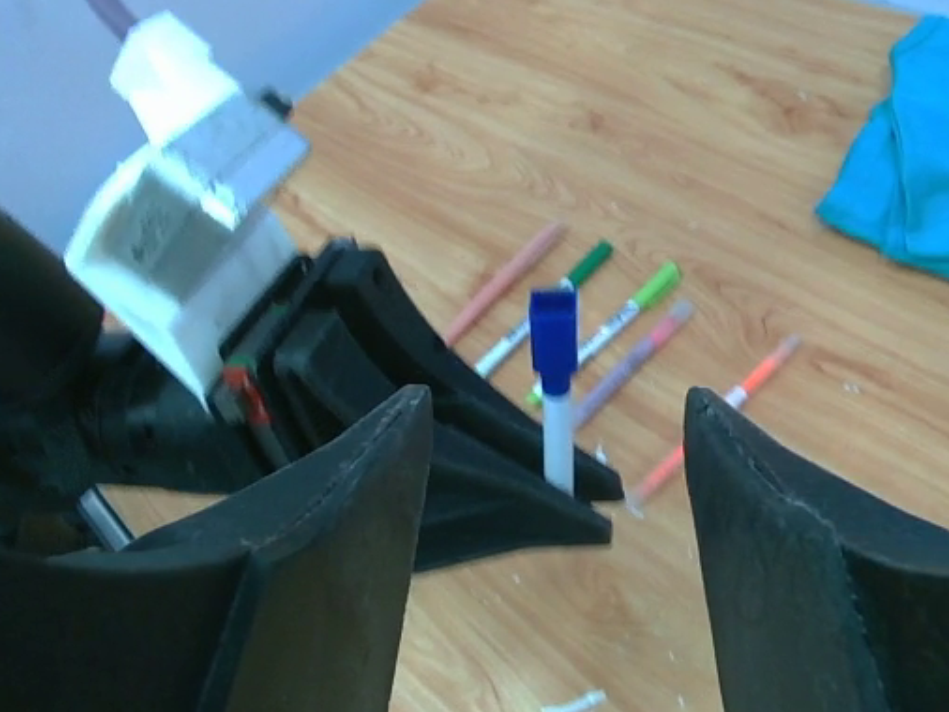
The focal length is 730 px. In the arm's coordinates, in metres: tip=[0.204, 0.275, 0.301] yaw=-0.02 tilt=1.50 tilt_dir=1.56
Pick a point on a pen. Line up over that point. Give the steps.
Pen: pixel (559, 433)
Spot straight below the gripper: (646, 665)
Offset right in the image ≈ -0.007 m
Offset up in the image ≈ 0.029 m
Image right, in the arm's axes = (cos(yaw), sin(yaw)) = (cos(-0.02), sin(-0.02)) = (1.000, -0.020)
Image up, in the arm's axes = (-sin(yaw), cos(yaw)) = (0.020, 1.000)
Move = offset right × image right + offset up × image up = -0.007 × (1.000, -0.020) + 0.029 × (0.020, 1.000) = (-0.006, 0.029) m
New position = tip + move = (0.204, 0.275) + (-0.006, 0.029) = (0.198, 0.304) m
Length of the move = √((-0.006)² + 0.029²) = 0.030 m
Lined up before the move (within 0.02 m)? 0.030 ≥ 0.02, so no
